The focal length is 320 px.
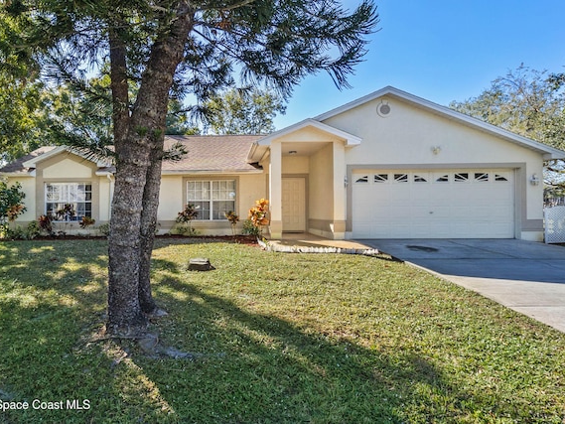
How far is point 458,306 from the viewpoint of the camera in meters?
4.85

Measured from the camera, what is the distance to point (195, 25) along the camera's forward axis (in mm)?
4175

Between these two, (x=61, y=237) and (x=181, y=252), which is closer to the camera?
(x=181, y=252)

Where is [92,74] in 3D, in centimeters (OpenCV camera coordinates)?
(-254, -183, 417)

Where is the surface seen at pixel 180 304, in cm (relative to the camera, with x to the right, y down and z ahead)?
(-154, 139, 471)

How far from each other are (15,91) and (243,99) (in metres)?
10.6

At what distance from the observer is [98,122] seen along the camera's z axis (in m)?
3.52

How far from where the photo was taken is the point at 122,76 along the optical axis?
3.59 metres

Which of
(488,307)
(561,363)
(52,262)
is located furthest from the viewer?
(52,262)

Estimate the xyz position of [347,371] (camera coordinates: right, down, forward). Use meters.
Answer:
(0.62, 1.53, 3.06)

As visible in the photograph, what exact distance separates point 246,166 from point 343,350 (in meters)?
10.7

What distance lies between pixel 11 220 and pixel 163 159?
40.0 ft

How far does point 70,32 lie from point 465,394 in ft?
17.1

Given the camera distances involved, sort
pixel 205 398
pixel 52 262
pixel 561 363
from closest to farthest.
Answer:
pixel 205 398 → pixel 561 363 → pixel 52 262

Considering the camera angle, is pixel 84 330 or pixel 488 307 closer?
pixel 84 330

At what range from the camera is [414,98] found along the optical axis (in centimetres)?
1150

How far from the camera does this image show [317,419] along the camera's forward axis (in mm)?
2422

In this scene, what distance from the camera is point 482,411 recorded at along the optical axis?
2.54 metres

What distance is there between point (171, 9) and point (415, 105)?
10567 mm

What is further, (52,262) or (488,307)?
(52,262)

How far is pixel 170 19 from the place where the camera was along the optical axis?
3084mm

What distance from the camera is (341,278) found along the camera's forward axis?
20.7ft

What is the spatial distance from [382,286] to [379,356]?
2.63 m
